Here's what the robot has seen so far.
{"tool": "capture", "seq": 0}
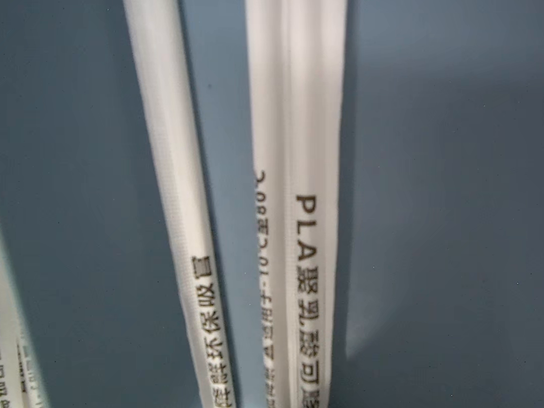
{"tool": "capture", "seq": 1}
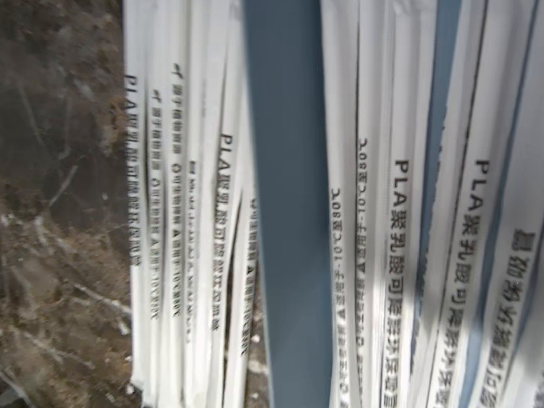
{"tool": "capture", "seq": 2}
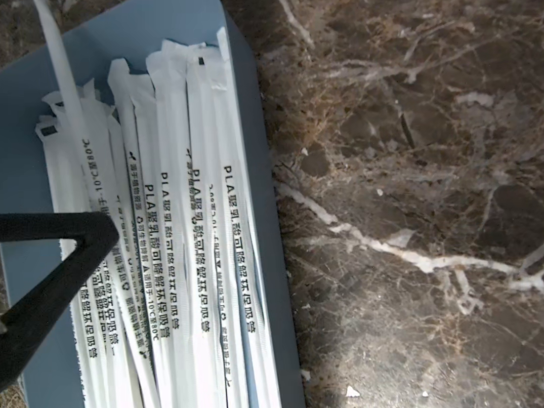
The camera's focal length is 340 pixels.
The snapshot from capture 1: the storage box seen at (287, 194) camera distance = 10.8 cm.
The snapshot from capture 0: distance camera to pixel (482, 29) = 6.0 cm.
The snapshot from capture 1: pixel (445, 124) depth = 10.3 cm.
